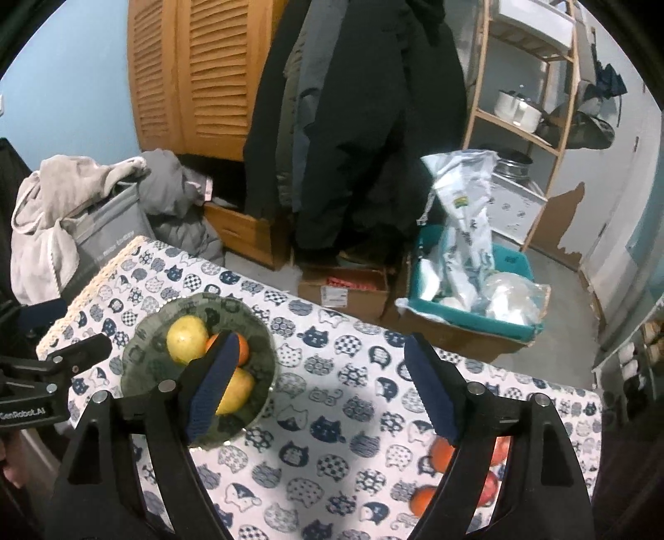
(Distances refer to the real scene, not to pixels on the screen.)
Measured point to point, point (521, 280) and point (424, 299) are 24 cm apart.
In this image, the depth of point (162, 455) is roughly 4 cm.
From the lens, point (192, 228) is about 86 cm away.
The distance between the camera and point (427, 291) comes out to 53 cm.
The distance between the camera and point (521, 280) comes out to 44 cm.
